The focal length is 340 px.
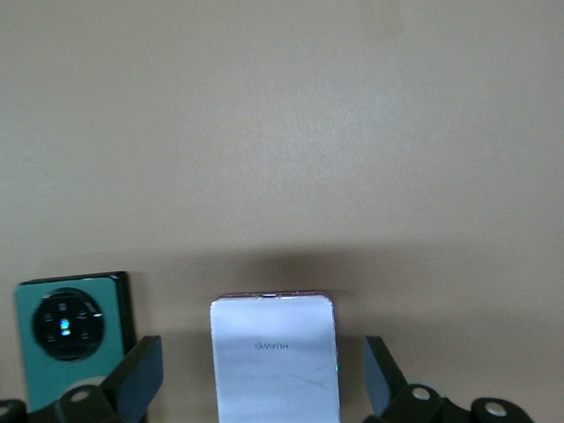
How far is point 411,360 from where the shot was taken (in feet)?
0.697

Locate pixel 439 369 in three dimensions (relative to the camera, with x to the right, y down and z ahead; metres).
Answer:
(0.096, 0.096, 0.211)

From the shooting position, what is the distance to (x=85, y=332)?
8.35 inches

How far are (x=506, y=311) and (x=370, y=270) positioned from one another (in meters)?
0.086

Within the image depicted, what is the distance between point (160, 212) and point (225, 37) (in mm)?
117

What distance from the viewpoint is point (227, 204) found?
0.215 metres

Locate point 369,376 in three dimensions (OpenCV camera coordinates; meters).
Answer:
(0.034, 0.065, 0.137)

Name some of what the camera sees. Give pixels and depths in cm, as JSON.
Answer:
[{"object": "white-pink phone", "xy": [273, 358], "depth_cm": 18.7}]

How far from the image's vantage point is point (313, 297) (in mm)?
186

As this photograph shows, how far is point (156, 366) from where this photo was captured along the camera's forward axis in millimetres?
144

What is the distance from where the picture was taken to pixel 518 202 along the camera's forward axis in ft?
0.666

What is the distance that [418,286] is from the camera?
210 millimetres

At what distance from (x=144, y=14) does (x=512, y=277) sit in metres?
0.280

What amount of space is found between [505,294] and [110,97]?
276 millimetres

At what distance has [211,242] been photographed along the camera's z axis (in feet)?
0.714
